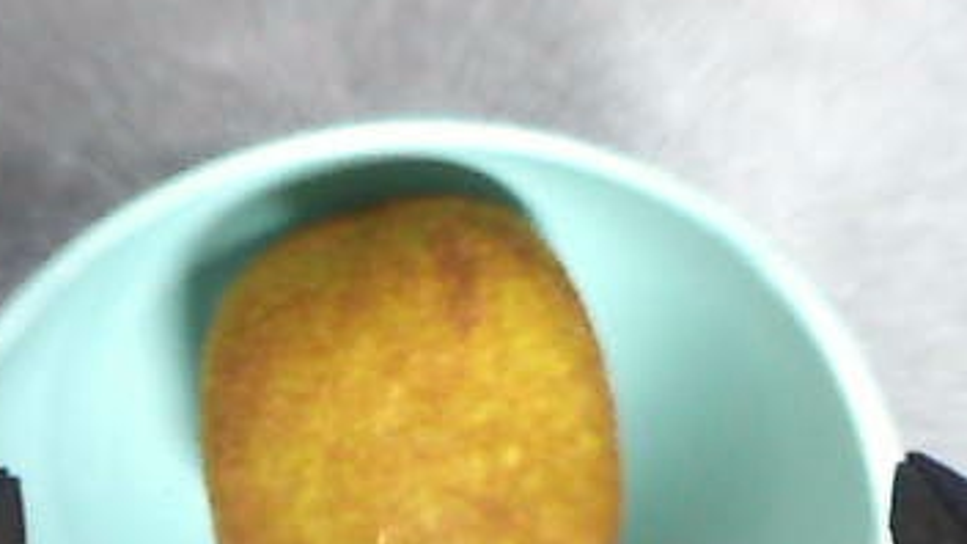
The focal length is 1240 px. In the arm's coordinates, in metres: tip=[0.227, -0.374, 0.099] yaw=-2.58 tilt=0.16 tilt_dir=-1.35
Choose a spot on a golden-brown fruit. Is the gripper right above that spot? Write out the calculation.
Golden-brown fruit: pixel (410, 451)
Going straight down, the gripper lands at: (457, 380)
Gap right in the image ≈ -0.006 m
Gap up in the image ≈ -0.009 m
Image right, in the arm's axes = (cos(yaw), sin(yaw)) = (cos(-2.58), sin(-2.58)) = (-0.846, -0.533)
Image up, in the arm's axes = (-sin(yaw), cos(yaw)) = (0.533, -0.846)
Move = gap right × image right + gap up × image up = -0.006 × (-0.846, -0.533) + (-0.009) × (0.533, -0.846) = (0.000, 0.011) m
New position = tip + move = (0.227, -0.374) + (0.000, 0.011) = (0.227, -0.363) m
Length of the move = √(0.000² + 0.011²) = 0.011 m
Lined up (within 0.02 m)? 0.011 < 0.02, so yes
